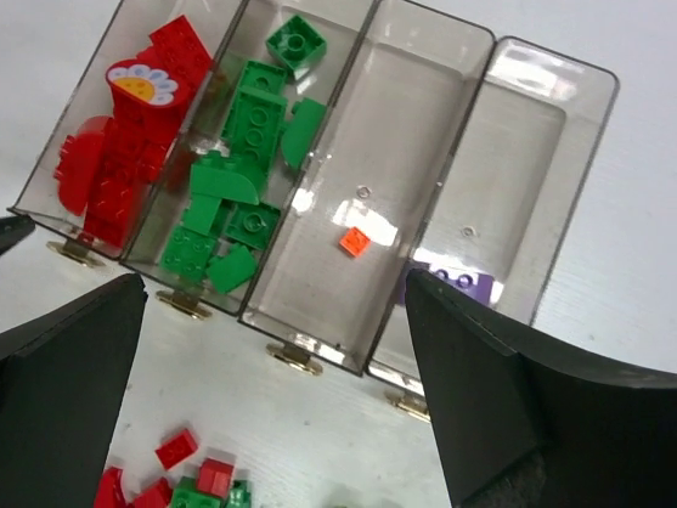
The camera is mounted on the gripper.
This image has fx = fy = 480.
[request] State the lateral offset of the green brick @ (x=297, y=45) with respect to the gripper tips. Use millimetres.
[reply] 11 millimetres right or so.
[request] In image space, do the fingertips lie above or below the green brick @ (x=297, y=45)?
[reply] In the photo, the fingertips are below the green brick @ (x=297, y=45).
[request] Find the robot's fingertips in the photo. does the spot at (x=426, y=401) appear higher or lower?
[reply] In the photo, the spot at (x=426, y=401) appears lower than the robot's fingertips.
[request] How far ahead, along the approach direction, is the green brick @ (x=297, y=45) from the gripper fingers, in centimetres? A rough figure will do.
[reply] The green brick @ (x=297, y=45): 24 centimetres.
